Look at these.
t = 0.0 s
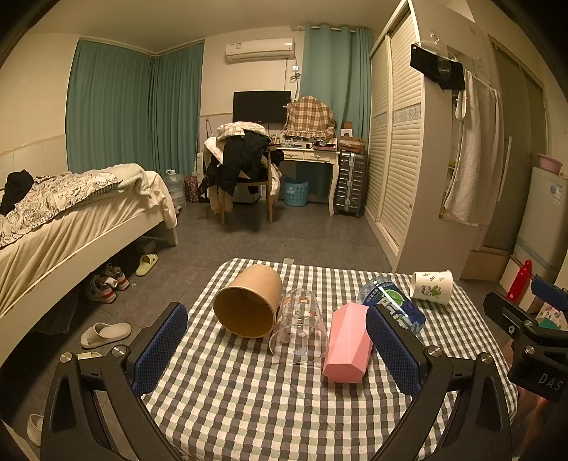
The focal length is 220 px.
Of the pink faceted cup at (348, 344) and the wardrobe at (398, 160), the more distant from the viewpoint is the wardrobe.
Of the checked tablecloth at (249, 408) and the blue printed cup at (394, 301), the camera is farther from the blue printed cup.
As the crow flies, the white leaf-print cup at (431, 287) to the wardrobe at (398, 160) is 152.5 cm.
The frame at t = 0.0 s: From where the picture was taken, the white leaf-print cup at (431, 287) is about 33.4 cm away.
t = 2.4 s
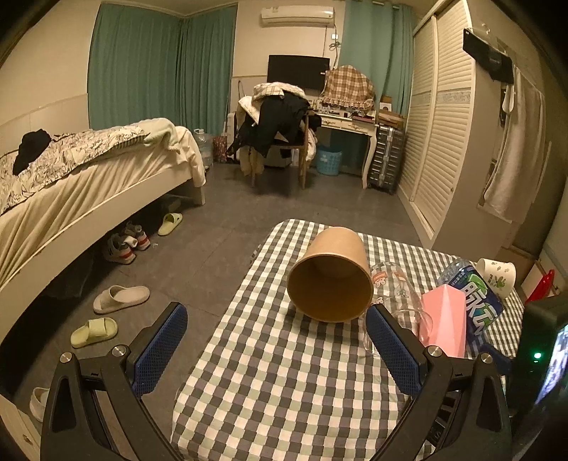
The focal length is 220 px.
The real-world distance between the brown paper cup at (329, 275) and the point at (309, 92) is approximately 260.0 cm.
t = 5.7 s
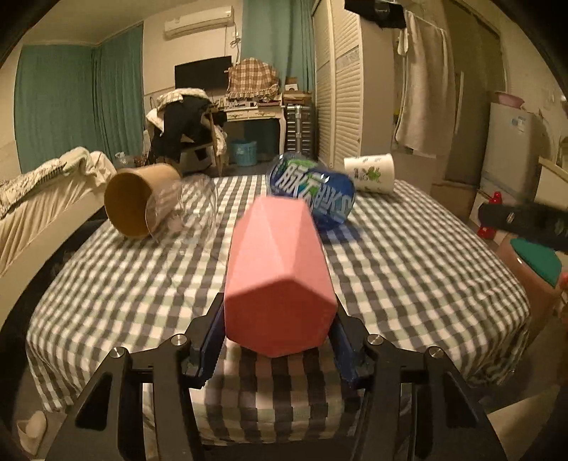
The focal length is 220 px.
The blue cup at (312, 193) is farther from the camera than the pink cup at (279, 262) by 12.0 cm.
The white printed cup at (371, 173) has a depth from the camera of 31.0 cm.
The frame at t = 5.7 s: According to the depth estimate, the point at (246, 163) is 243.4 cm from the camera.
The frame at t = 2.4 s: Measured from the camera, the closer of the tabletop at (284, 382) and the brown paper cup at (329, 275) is the tabletop.
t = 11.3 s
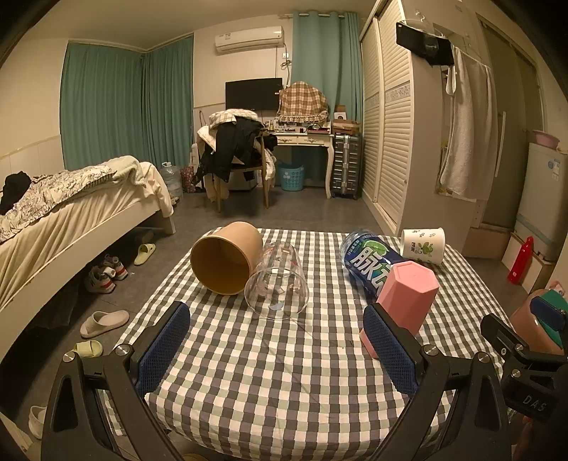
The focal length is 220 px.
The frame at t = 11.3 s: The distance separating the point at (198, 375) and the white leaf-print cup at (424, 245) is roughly 39.4 cm.
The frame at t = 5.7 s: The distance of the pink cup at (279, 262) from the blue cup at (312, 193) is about 13.7 cm.
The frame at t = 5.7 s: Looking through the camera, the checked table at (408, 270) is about 18.1 cm away.
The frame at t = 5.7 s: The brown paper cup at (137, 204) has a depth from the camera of 26.8 cm.
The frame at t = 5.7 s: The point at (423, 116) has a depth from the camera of 90.8 cm.
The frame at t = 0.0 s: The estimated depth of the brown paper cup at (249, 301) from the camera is 34.8 cm.
